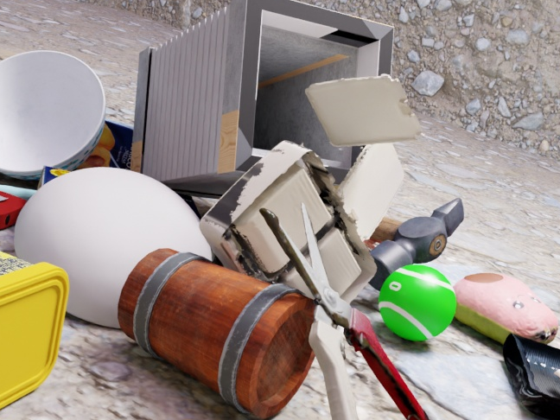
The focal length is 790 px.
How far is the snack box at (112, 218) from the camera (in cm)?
68.8
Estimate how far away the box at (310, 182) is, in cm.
59.6
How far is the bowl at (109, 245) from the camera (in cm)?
58.6
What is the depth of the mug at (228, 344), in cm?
52.4
